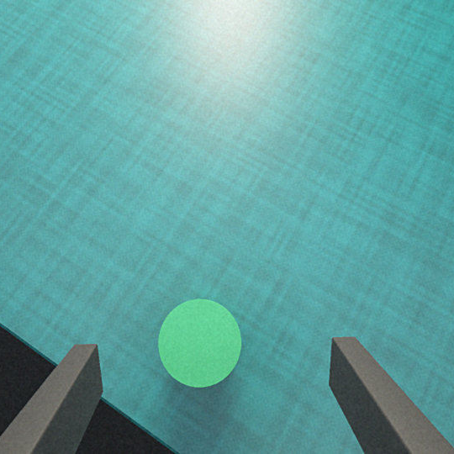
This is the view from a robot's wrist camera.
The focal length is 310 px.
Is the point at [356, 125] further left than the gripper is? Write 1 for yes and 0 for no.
0

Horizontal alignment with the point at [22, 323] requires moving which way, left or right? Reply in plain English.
The side of the gripper that the point at [22, 323] is on is the left.

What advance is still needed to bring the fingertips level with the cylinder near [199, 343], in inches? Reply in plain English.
The forward offset of the cylinder near [199, 343] from the gripper's fingertips along the gripper's pointing direction is 0.9 inches.

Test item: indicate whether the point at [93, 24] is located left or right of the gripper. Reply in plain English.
To bring the tool in line with the point at [93, 24], nudge it left.

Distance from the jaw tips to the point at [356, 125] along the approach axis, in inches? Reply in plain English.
Ignoring sideways offset, the point at [356, 125] is ahead of the fingertips along the approach axis by 4.3 inches.

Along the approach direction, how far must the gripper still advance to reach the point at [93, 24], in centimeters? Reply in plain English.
The axial distance from the jaws to the point at [93, 24] is 15.4 centimeters.

